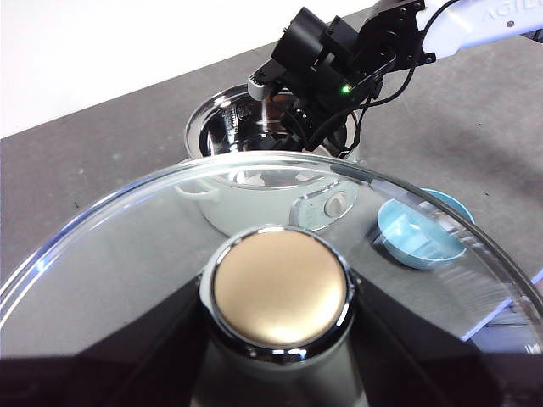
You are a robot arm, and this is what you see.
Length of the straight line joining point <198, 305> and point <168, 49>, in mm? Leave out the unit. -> 853
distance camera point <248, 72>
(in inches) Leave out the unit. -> 34.7
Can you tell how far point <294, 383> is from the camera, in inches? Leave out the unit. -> 4.0
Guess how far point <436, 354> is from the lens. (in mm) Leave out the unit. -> 77
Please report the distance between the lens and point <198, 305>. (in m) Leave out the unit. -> 0.108
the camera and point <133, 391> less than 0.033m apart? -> No
